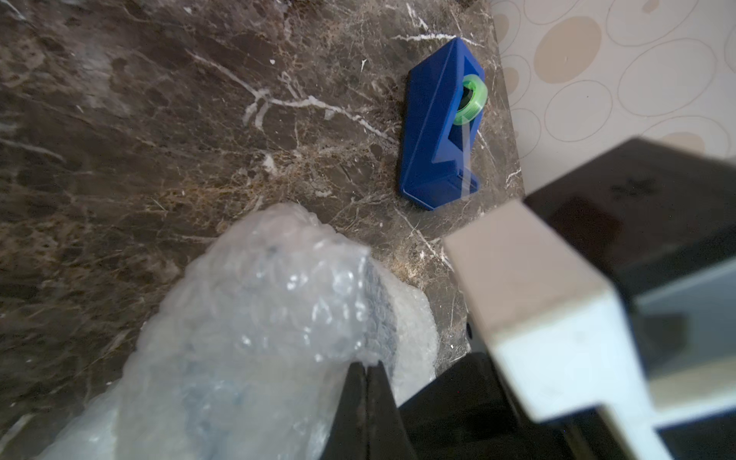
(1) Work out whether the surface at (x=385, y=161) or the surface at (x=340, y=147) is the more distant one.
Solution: The surface at (x=385, y=161)
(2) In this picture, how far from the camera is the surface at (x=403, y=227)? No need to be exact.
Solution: 28 cm
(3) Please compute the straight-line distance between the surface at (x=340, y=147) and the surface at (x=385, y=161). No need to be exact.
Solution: 6 cm
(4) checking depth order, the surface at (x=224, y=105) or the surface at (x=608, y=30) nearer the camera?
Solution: The surface at (x=224, y=105)
